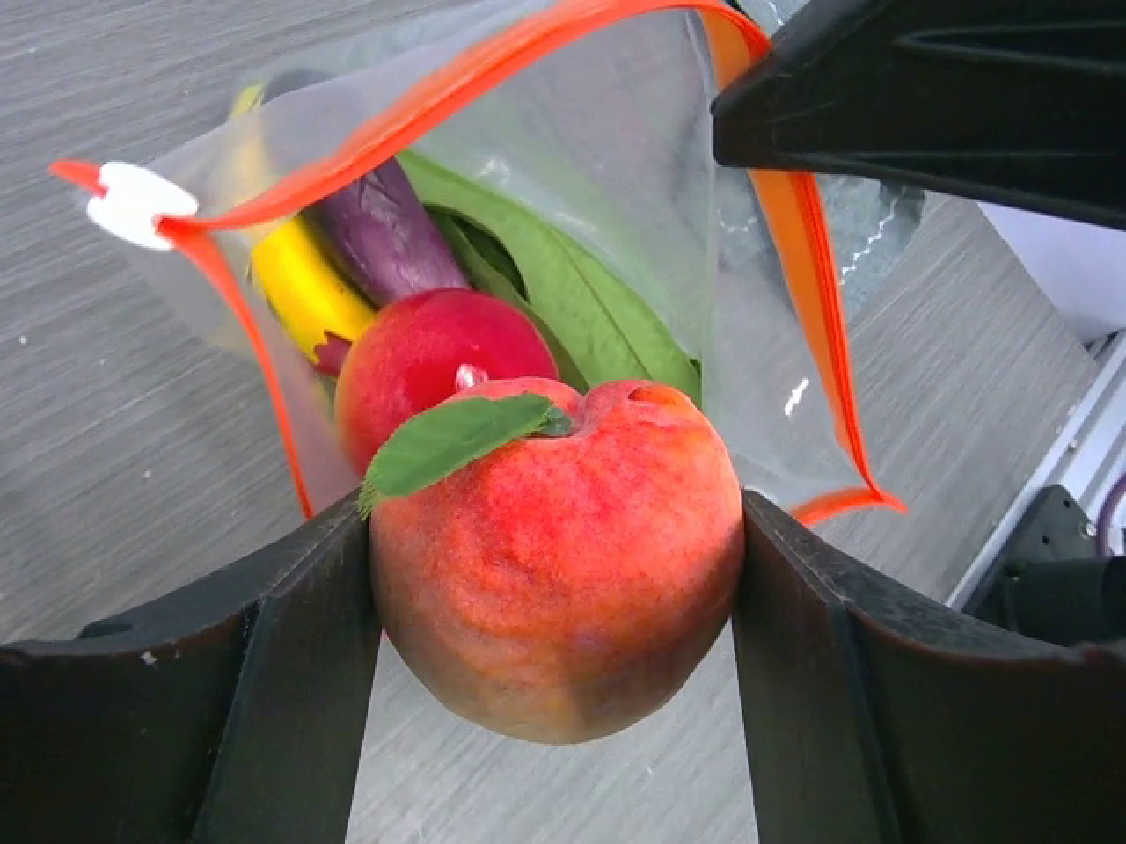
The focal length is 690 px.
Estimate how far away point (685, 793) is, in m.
0.32
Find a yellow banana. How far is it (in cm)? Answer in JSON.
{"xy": [299, 282], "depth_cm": 27.2}
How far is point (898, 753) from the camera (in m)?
0.07
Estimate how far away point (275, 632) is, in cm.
8.7
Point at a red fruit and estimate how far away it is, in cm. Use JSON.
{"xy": [431, 334], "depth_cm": 21.4}
